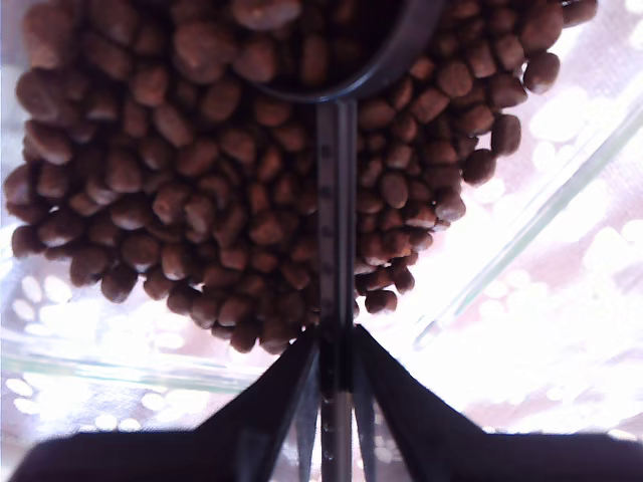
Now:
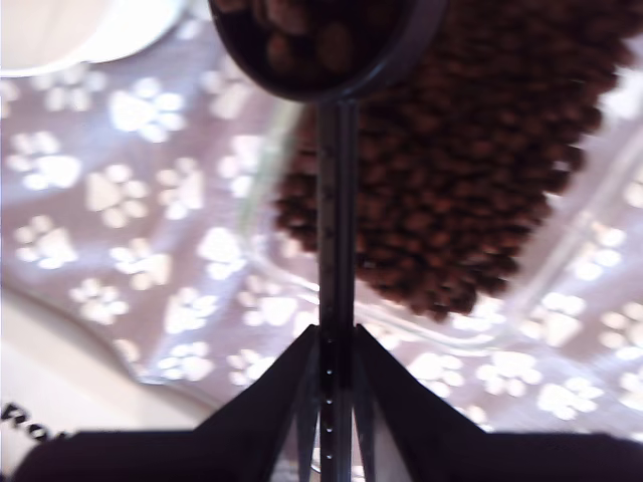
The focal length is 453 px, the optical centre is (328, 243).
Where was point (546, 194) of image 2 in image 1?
[456, 183]
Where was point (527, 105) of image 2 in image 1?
[442, 42]
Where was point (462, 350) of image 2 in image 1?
hidden
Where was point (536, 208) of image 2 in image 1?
[442, 204]
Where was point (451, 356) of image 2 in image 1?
hidden
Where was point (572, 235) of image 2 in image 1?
[467, 202]
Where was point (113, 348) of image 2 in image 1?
out of view
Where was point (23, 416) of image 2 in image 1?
out of view
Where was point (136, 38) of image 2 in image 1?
out of view
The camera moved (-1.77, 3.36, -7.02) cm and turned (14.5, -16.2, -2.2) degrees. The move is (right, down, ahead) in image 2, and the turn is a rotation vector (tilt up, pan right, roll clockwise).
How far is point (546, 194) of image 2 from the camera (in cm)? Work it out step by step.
In image 1: (456, 183)
Lens distortion: small
With the camera's turn undone = (456, 183) rotated by (-14.5, 16.2, 2.2) degrees = (612, 307)
Disparity in y = 307 - 194 = 113 px
Pixels from centre = 307 - 243 = 64 px
Depth = (focal length * move down - pixels from centre * move ahead) / disparity = (453 * 3.36 - 64 * (-7.02)) / 113 = (1522.08 - (-449.28)) / 113 = 1971.36 / 113 = 17.4 cm
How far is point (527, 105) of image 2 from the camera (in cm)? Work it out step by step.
In image 1: (442, 42)
Lens distortion: small
With the camera's turn undone = (442, 42) rotated by (-14.5, 16.2, 2.2) degrees = (584, 160)
Disparity in x = 584 - 527 = 57 px
Pixels from centre = 584 - 328 = 256 px
Depth = (focal length * move right - pixels from centre * move ahead) / disparity = (453 * (-1.77) - 256 * (-7.02)) / 57 = (-801.81 - (-1797.12)) / 57 = 995.31 / 57 = 17.5 cm
